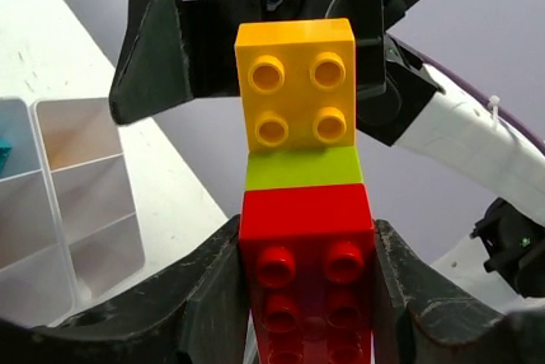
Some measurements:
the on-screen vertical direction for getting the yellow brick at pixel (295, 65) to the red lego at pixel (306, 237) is down
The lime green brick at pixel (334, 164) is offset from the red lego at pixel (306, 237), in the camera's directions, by 0.7 centimetres to the right, 1.8 centimetres up and 1.9 centimetres forward.
